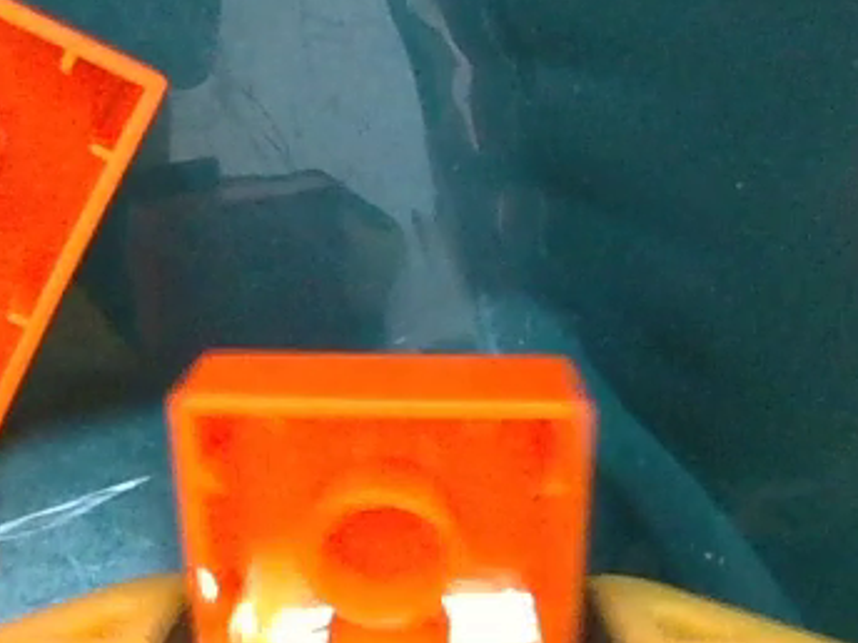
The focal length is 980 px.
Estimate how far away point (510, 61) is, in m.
0.103
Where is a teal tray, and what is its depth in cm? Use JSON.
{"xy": [756, 115], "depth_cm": 7.4}
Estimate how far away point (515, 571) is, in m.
0.083
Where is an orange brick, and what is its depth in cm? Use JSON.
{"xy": [382, 474], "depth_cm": 7.9}
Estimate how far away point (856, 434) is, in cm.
7.7
